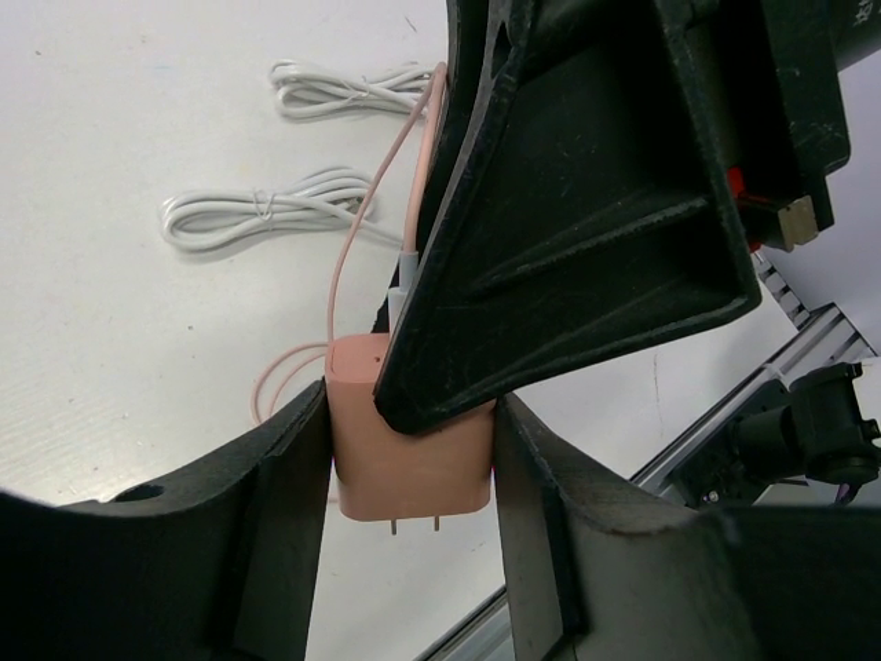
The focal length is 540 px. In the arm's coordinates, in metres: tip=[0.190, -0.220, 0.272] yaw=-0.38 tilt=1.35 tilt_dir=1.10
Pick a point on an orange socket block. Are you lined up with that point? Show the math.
Orange socket block: at (395, 475)
Where the gripper would land, going straight down: (417, 397)
Offset right in the image ≈ -0.006 m
Offset up in the image ≈ -0.022 m
Image right, in the arm's axes = (cos(yaw), sin(yaw)) = (cos(-0.38), sin(-0.38)) = (0.929, -0.371)
Image up, in the arm's axes = (-sin(yaw), cos(yaw)) = (0.371, 0.929)
Move = offset right · image right + offset up · image up = -0.006 · (0.929, -0.371) + (-0.022) · (0.371, 0.929) = (-0.014, -0.018) m
Target = tip + move = (0.190, -0.220) + (-0.014, -0.018) = (0.176, -0.238) m
Length of the move = √((-0.014)² + (-0.018)²) = 0.023 m
Lined up (within 0.02 m)? 0.023 ≥ 0.02, so no
